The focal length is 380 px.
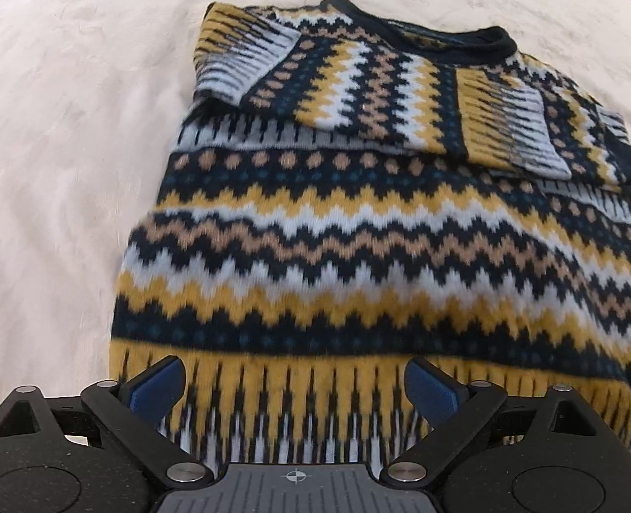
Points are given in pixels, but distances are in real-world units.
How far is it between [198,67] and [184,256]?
15.5 centimetres

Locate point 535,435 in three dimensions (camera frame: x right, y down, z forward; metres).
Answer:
(0.049, 0.038, 0.065)

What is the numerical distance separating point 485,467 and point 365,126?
0.681ft

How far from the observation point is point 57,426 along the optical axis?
0.204 feet

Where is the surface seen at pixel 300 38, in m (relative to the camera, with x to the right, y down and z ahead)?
(-0.010, -0.185, 0.277)

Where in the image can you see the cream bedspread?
(24, 192)

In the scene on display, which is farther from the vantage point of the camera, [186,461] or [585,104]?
[585,104]

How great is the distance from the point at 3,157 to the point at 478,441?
0.341 m

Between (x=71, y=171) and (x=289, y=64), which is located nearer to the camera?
(x=71, y=171)

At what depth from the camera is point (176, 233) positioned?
7.03 inches

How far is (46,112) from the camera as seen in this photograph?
232 mm

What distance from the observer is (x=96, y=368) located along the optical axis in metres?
0.165

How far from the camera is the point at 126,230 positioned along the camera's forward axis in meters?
0.198

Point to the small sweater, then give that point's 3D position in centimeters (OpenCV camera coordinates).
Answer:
[390,242], at (3.9, -0.7, 19.0)

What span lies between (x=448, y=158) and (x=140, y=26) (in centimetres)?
31.0

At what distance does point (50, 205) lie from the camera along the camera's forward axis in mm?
200

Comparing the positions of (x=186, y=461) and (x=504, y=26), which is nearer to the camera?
(x=186, y=461)

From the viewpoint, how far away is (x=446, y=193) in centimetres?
21.1

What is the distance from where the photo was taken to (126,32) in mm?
280
